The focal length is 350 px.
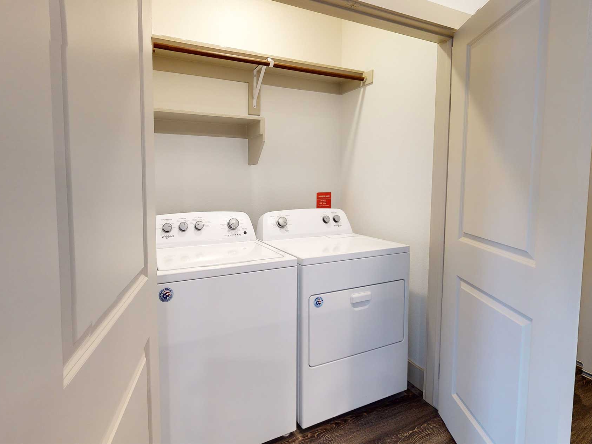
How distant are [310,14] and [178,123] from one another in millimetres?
1215

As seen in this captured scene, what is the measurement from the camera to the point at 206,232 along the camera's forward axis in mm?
1857

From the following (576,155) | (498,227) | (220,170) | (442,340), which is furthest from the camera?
(220,170)

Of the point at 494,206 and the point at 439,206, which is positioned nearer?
the point at 494,206

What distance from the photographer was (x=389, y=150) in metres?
2.15

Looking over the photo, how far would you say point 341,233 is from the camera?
2240mm

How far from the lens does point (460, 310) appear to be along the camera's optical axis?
1486 mm

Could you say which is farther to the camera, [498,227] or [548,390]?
[498,227]

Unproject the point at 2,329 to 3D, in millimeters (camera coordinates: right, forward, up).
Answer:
(-199, 233, -73)

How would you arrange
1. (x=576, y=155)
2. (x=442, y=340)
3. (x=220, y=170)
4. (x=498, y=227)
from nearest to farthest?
(x=576, y=155), (x=498, y=227), (x=442, y=340), (x=220, y=170)

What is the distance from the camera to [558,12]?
0.95 metres

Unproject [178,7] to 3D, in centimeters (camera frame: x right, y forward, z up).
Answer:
(-69, 202, 126)

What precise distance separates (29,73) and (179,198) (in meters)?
1.93

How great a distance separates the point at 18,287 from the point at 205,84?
2102 millimetres

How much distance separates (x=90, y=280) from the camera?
0.41 meters

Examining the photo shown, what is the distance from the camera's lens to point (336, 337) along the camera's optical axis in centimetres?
165

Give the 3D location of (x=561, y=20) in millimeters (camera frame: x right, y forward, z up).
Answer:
(717, 936, 544)

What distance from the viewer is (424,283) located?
2.00 m

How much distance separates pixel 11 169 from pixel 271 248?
61.8 inches

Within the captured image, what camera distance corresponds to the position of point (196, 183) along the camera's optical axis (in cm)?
218

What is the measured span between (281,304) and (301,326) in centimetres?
15

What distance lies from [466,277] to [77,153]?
4.74 ft
